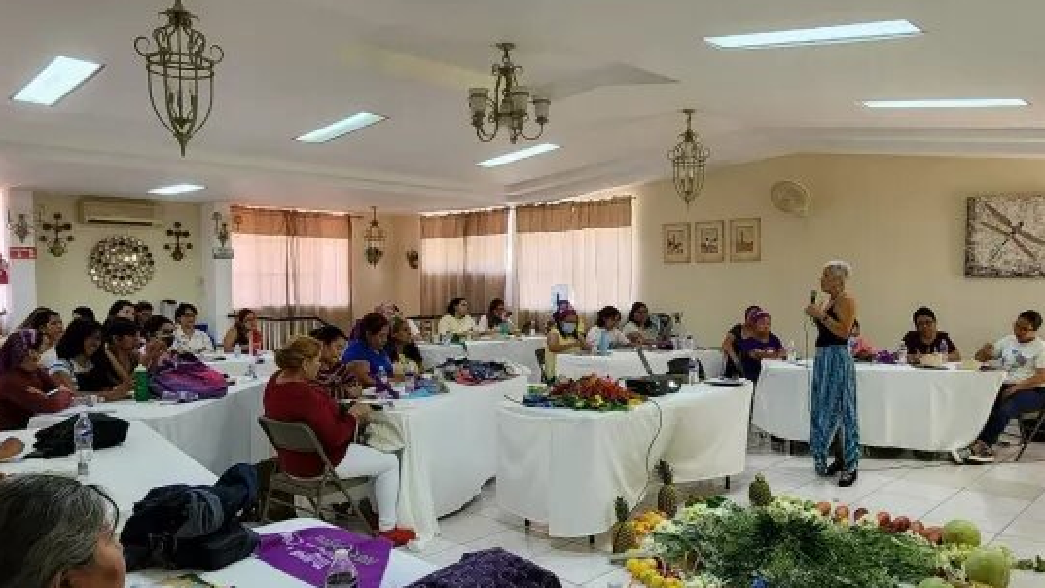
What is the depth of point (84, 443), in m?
3.111
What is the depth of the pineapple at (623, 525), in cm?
414.8
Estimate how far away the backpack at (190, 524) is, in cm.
218.2
